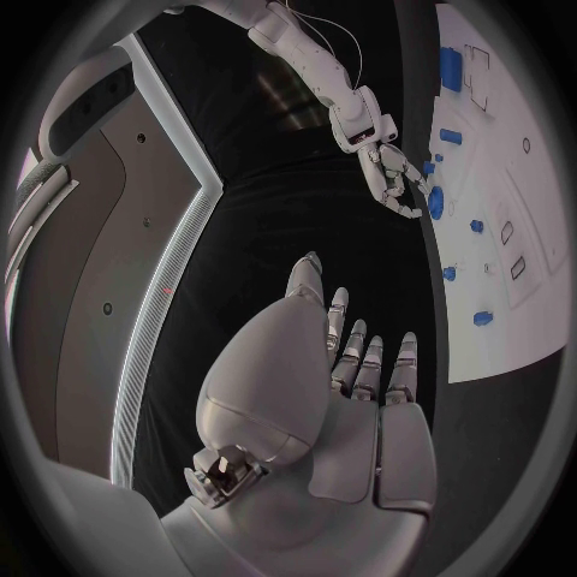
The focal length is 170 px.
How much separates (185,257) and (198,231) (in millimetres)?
241

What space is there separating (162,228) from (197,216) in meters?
0.345

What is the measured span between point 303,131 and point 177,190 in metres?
1.150

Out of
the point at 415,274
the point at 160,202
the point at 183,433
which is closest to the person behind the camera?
the point at 415,274

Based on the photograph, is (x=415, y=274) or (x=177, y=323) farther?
(x=177, y=323)

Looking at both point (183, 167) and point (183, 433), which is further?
point (183, 167)

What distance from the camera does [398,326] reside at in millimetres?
529

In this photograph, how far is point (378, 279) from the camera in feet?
2.056

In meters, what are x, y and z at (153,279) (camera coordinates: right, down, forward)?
(-1.145, -0.067, 1.089)

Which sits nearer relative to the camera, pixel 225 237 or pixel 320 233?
pixel 320 233

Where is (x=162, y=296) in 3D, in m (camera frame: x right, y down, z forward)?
(-1.076, 0.046, 1.140)

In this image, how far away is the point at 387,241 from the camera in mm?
662

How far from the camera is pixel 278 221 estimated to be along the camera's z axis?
1005 mm

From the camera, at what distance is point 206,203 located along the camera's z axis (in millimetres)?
1418

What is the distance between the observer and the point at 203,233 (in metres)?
1.368

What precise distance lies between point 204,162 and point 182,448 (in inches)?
76.27

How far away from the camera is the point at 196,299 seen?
1069mm

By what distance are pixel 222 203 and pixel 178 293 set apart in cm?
78.6

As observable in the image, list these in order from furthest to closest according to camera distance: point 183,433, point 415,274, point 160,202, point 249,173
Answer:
point 249,173 > point 160,202 > point 183,433 > point 415,274

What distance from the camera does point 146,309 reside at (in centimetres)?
102.8

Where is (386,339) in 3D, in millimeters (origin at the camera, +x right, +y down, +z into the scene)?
(349, 147, 534)

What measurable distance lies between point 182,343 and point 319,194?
1.217 meters

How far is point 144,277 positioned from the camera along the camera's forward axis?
103.0 centimetres
